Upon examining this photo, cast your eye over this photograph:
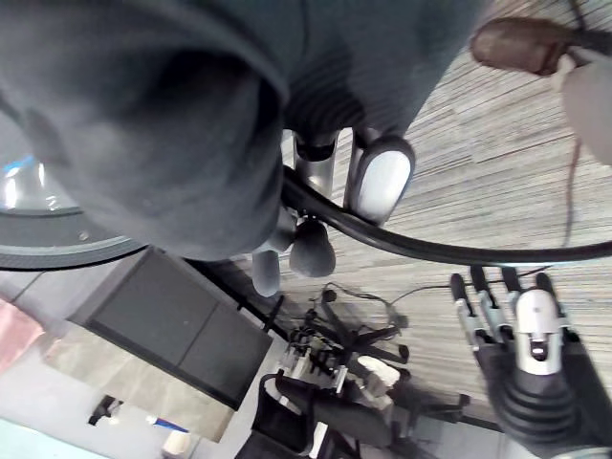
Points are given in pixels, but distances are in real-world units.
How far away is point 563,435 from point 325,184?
9.16 inches

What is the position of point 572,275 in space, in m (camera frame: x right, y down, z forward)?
(0.763, 0.097, 0.791)

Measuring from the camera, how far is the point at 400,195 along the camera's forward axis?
10.3 cm

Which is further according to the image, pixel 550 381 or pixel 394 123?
pixel 550 381

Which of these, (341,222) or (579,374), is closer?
(341,222)

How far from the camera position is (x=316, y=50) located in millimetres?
57

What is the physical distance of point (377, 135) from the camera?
0.084 m

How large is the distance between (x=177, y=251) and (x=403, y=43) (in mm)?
72

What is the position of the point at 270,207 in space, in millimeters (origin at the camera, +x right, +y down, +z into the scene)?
(-8, -9, 79)

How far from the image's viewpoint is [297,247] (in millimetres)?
121

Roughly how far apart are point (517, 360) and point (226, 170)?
0.851ft

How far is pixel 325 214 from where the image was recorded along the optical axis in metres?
0.108

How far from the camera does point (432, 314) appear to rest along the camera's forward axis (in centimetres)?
122.9

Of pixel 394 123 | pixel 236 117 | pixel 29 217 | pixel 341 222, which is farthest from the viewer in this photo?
pixel 29 217

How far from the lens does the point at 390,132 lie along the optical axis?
84 millimetres

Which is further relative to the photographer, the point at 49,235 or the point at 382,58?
the point at 49,235

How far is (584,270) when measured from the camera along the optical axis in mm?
760

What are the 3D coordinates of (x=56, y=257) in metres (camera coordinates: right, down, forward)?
(-0.225, 0.015, 0.265)

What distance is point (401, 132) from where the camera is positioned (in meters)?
0.085

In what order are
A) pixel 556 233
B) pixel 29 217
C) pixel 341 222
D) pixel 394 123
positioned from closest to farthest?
1. pixel 394 123
2. pixel 341 222
3. pixel 29 217
4. pixel 556 233

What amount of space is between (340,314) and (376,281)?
0.516 metres

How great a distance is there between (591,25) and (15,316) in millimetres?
1843

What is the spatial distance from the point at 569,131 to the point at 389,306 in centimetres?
95.8
